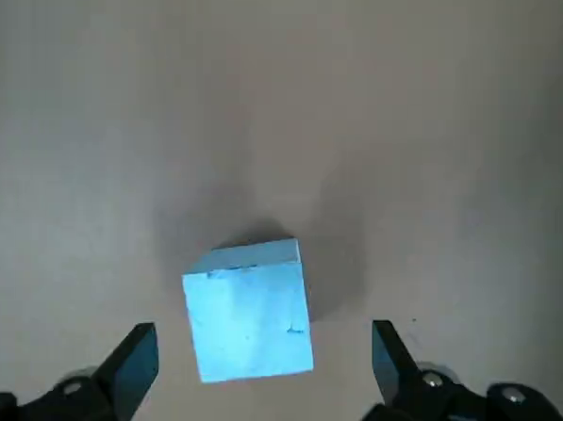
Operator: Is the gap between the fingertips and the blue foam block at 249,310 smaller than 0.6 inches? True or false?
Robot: False.
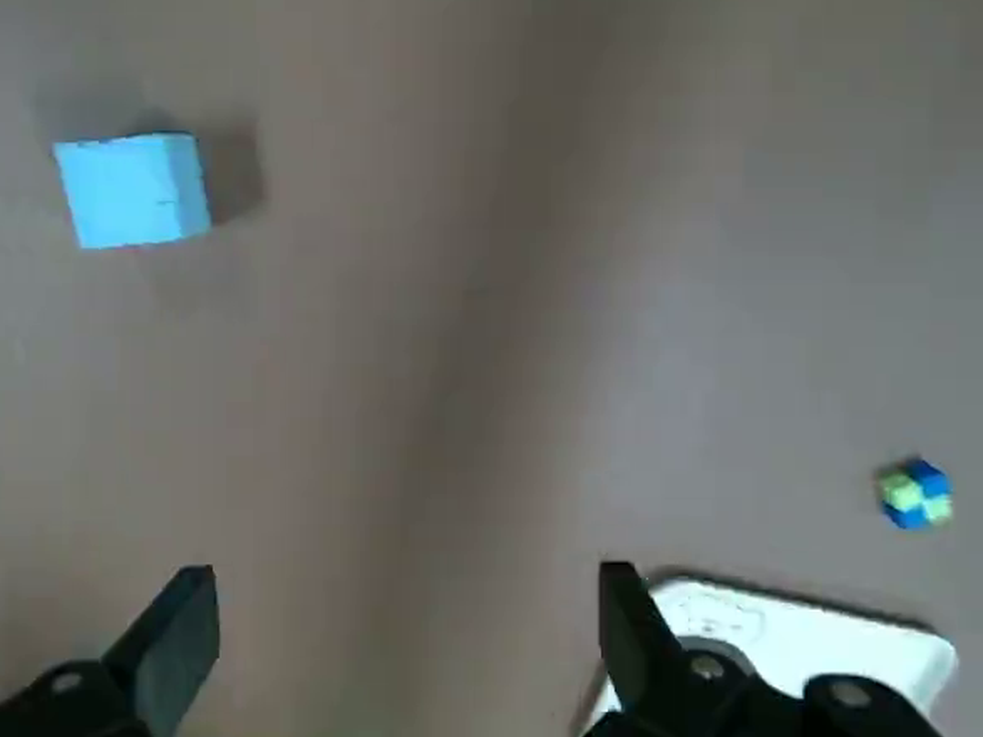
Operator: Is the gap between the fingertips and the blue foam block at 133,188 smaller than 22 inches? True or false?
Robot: True.
